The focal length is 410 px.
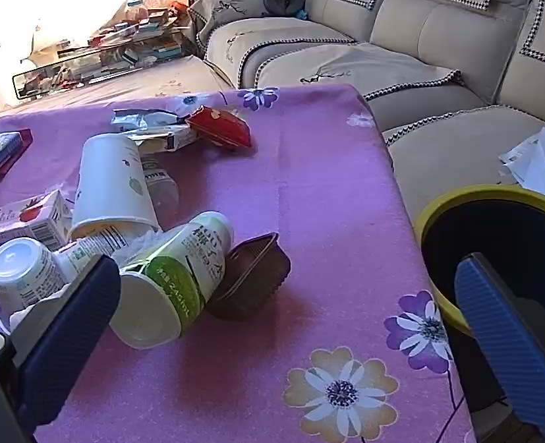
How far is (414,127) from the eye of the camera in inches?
38.07

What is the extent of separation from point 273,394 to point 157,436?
8.3cm

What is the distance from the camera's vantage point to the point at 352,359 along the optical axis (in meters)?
0.270

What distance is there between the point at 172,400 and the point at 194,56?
8.479 feet

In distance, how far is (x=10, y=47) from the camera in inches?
88.98

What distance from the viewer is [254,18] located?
2062mm

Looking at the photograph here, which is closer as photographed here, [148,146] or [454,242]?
[148,146]

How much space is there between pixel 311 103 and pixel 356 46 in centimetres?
107.5

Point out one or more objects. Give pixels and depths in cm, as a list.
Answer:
- green bottle [176,275]: 22.7 cm
- yellow-rimmed black bin [515,248]: 47.3 cm
- beige sofa [422,43]: 136.2 cm
- brown tray [251,275]: 26.8 cm

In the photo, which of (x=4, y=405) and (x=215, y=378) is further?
(x=215, y=378)

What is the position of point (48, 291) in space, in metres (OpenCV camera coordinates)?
(-0.181, 0.064, 0.292)

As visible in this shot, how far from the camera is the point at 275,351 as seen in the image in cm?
28.2

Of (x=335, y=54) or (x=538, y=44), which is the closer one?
(x=538, y=44)

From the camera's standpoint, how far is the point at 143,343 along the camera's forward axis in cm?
22.4

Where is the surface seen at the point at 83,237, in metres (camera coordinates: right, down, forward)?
(-0.150, 0.018, 0.300)

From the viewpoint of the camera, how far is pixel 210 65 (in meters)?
2.247

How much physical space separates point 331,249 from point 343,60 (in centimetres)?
114.6

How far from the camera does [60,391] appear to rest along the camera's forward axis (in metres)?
0.077
